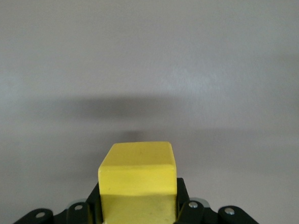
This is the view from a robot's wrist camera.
depth of the yellow block near x=137, y=189
Answer in a sentence.
Answer:
Seen from the camera, the yellow block near x=137, y=189 lies at a depth of 4.7 inches.
Work out how far the yellow block near x=137, y=189 is from point x=92, y=63. Answer in a sentence.
Answer:
The distance of the yellow block near x=137, y=189 from point x=92, y=63 is about 7.5 inches.
Tell me the distance from the camera to point x=291, y=102. Answer in a sentence.
Answer:
Point x=291, y=102 lies at roughly 9.8 inches from the camera.
the depth at point x=118, y=25? Answer in a sentence.
Answer:
The estimated depth of point x=118, y=25 from the camera is 10.0 inches.
What is the distance between the camera and point x=56, y=175? Answer in a sentence.
Answer:
The range from the camera to point x=56, y=175 is 10.7 inches.
